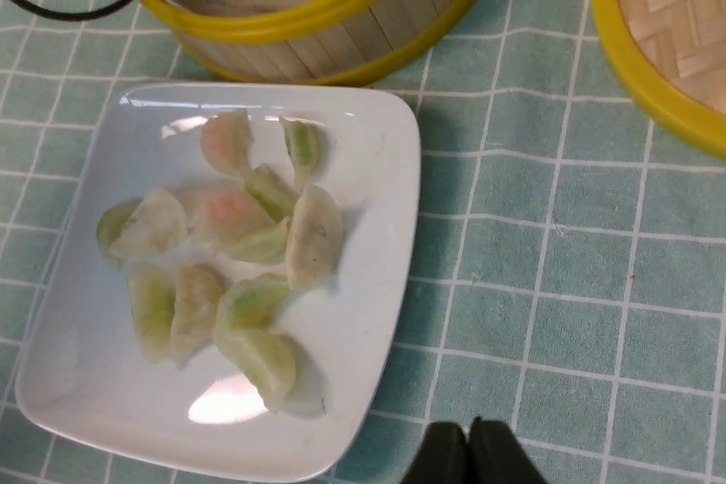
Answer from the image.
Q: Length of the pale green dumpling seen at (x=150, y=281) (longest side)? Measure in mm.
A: 64 mm
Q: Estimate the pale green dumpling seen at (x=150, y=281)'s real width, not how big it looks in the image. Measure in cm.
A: 2.5 cm
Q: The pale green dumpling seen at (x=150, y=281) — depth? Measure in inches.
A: 17.1 in
